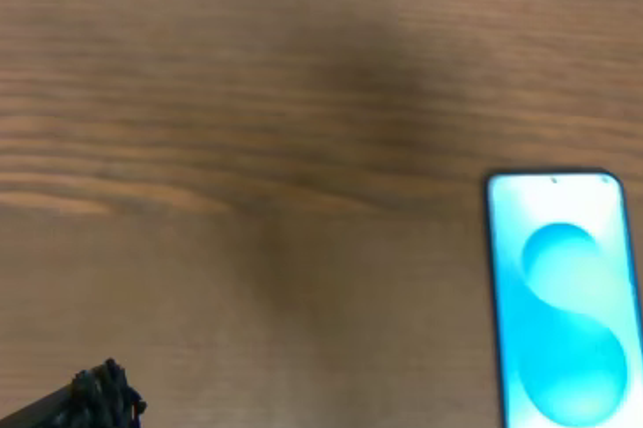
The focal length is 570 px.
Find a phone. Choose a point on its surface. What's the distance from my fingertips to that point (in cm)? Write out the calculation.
Where the fingertips would meet: at (397, 411), depth ≈ 9.5 cm
Phone: at (576, 383), depth ≈ 27.7 cm
Forward = object depth - fingertip depth = 27.7 - 9.5 = 18.2 cm
Right of the fingertips ≈ 8.5 cm
Down from the fingertips ≈ 5.1 cm
Distance = sqrt(forward^2 + right^2 + down^2) = sqrt(18.2^2 + 8.5^2 + 5.1^2) = 20.7 cm
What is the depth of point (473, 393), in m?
0.280
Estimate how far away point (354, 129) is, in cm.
31.5
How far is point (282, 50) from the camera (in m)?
0.325
